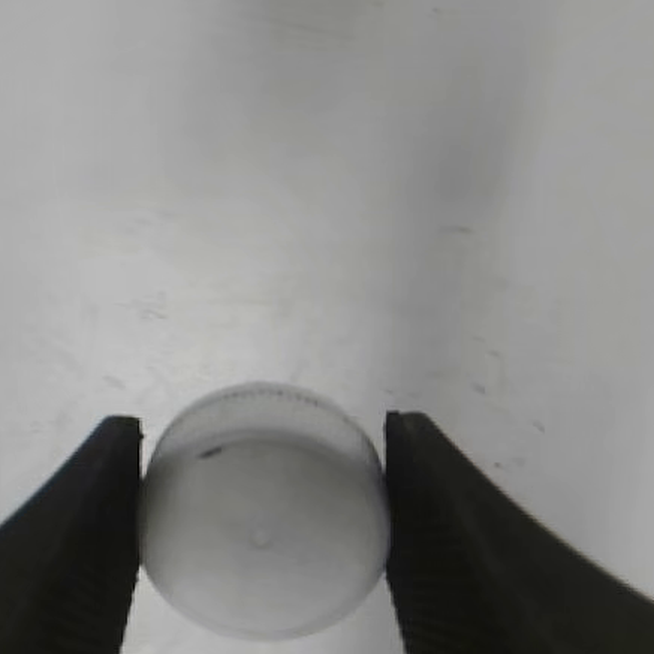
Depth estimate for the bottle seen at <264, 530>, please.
approx. 10.4 cm

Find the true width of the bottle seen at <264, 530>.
approx. 3.7 cm

